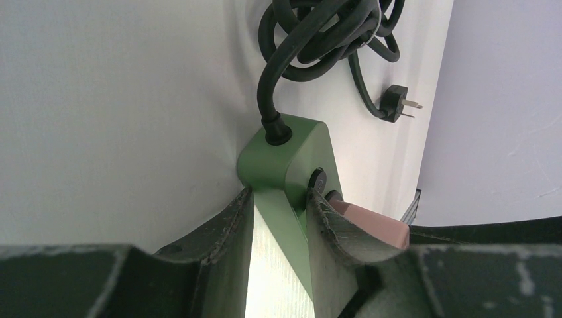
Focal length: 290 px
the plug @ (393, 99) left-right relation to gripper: Right.
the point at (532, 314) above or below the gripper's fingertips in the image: Below.
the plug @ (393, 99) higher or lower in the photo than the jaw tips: Higher.
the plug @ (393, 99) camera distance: 297 mm.
